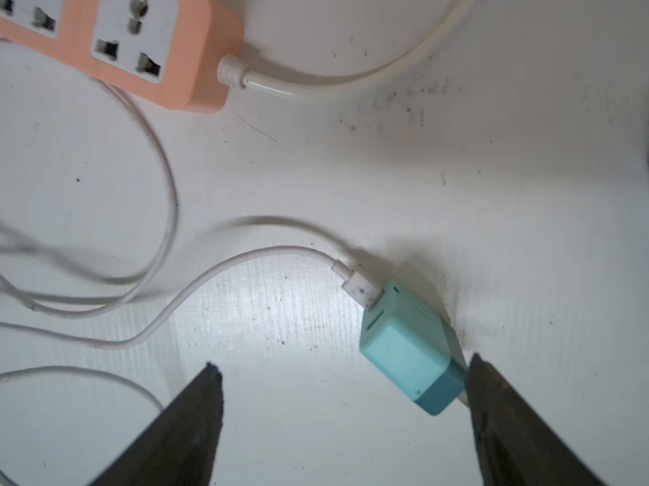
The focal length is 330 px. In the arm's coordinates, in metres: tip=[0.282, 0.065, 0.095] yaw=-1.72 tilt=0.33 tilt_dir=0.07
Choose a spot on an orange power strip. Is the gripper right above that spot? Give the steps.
Orange power strip: at (98, 10)
Going straight down, the gripper lands at: (354, 279)
Gap right in the picture ≈ -0.109 m
Gap up in the picture ≈ 0.115 m
Picture right, in the arm's axes = (cos(yaw), sin(yaw)) = (cos(-1.72), sin(-1.72)) = (-0.149, -0.989)
Picture up, in the arm's axes = (-sin(yaw), cos(yaw)) = (0.989, -0.149)
Move = gap right * picture right + gap up * picture up = -0.109 * (-0.149, -0.989) + 0.115 * (0.989, -0.149) = (0.130, 0.091) m
New position = tip + move = (0.282, 0.065) + (0.130, 0.091) = (0.412, 0.156) m
Length of the move = sqrt(0.130^2 + 0.091^2) = 0.159 m
Lined up (within 0.02 m)? 0.159 >= 0.02, so no
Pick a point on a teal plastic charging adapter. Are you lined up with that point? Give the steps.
Teal plastic charging adapter: at (410, 345)
Going straight down, the gripper lands at: (354, 279)
Gap right in the picture ≈ 0.024 m
Gap up in the picture ≈ -0.014 m
Picture right, in the arm's axes = (cos(yaw), sin(yaw)) = (cos(-1.72), sin(-1.72)) = (-0.149, -0.989)
Picture up, in the arm's axes = (-sin(yaw), cos(yaw)) = (0.989, -0.149)
Move = gap right * picture right + gap up * picture up = 0.024 * (-0.149, -0.989) + (-0.014) * (0.989, -0.149) = (-0.017, -0.022) m
New position = tip + move = (0.282, 0.065) + (-0.017, -0.022) = (0.265, 0.043) m
Length of the move = sqrt((-0.017)^2 + (-0.022)^2) = 0.028 m
Lined up (within 0.02 m)? 0.028 >= 0.02, so no
